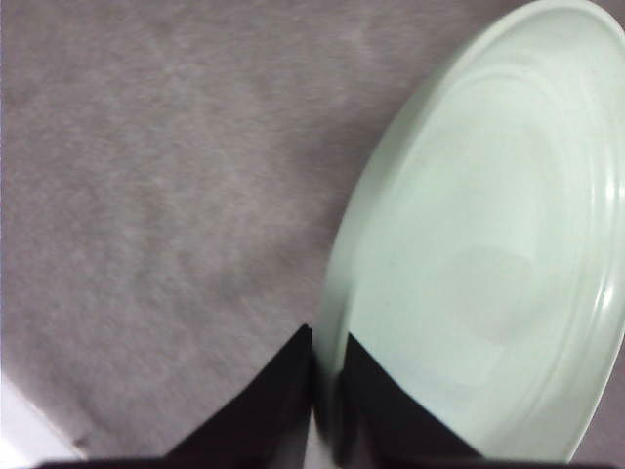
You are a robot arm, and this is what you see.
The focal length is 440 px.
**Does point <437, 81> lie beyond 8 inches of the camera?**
no

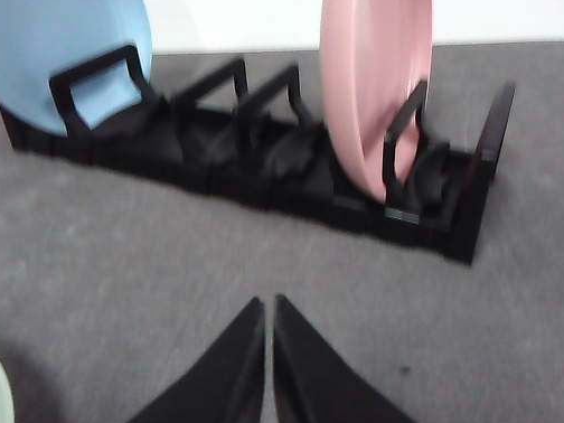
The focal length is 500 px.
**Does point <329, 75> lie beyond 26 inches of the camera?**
no

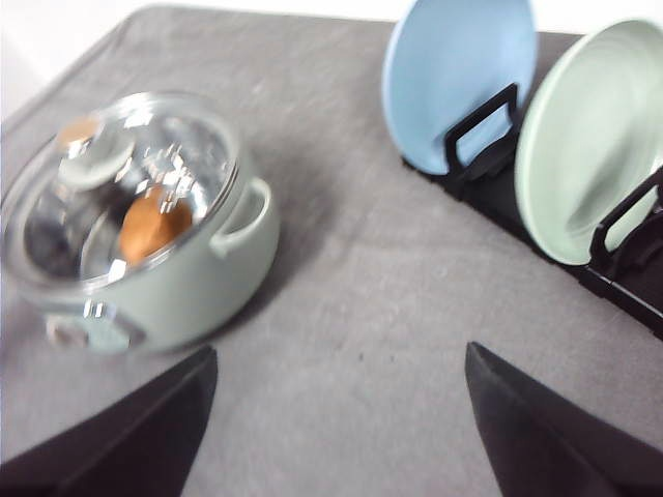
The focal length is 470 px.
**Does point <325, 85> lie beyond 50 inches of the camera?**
no

